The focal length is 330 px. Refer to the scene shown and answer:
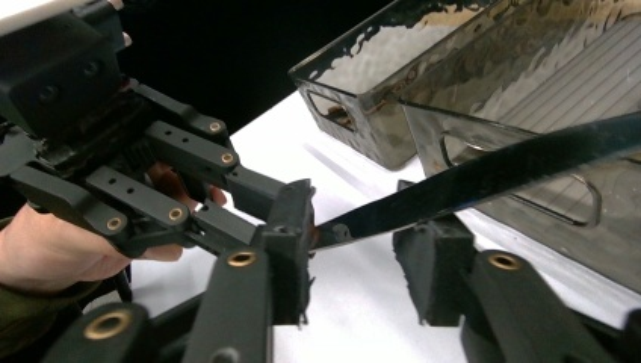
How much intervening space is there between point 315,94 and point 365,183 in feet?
0.331

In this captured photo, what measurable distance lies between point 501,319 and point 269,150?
376 mm

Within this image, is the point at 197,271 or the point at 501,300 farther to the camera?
the point at 197,271

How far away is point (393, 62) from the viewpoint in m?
0.406

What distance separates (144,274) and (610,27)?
1.638 feet

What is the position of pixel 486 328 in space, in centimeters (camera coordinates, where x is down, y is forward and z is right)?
(2.8, 6.3, 3.2)

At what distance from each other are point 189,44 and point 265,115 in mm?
400

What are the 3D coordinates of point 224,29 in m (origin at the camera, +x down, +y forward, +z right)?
(-0.363, 0.781, -0.228)

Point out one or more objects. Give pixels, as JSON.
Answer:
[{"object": "blade", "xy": [484, 177]}]

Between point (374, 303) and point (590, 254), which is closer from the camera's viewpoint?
point (590, 254)

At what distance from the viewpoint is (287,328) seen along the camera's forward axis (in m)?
0.214

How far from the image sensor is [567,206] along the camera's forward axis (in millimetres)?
186

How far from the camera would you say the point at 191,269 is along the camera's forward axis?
0.308m

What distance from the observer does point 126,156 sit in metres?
0.156

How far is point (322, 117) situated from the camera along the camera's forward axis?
341 millimetres

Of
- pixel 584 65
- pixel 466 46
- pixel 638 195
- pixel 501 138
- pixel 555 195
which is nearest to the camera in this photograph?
pixel 638 195

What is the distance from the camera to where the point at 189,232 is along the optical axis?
0.423 feet

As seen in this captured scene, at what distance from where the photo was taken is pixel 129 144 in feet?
0.510
